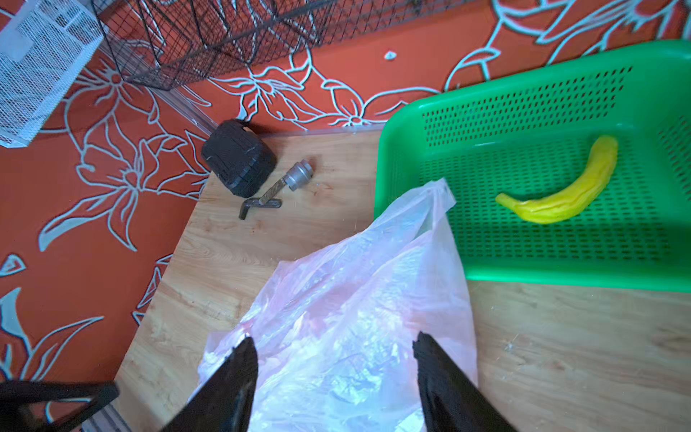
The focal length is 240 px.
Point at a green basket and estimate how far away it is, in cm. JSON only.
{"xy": [523, 112], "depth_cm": 35.9}
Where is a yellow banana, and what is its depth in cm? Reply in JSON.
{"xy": [560, 195], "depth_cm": 31.0}
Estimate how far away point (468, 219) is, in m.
0.379
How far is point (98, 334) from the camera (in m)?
0.602
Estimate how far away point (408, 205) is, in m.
0.260
